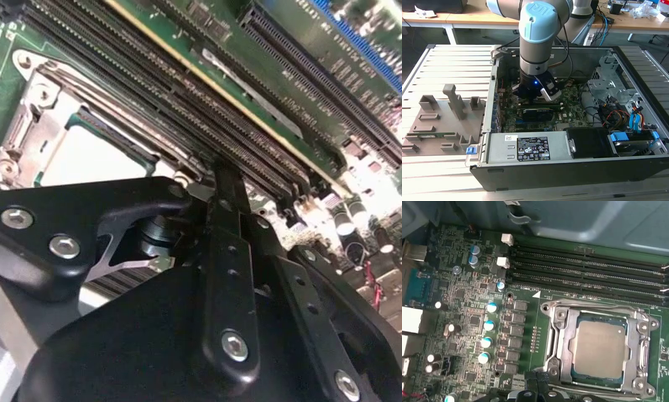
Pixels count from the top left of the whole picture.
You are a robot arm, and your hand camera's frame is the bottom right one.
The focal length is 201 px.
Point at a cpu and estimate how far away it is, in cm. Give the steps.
Position in the image: (599, 348)
Edges: (592, 376), (601, 321)
Size in the image = sqrt((601 - 592)**2 + (376 - 321)**2) = 56 px
Real size ~ 4.5 cm
Depth = focal length * real size / size in the image = 201 * 4.5 / 56 = 16.2 cm
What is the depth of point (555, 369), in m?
0.161
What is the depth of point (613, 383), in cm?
16.4
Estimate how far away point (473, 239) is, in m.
0.185
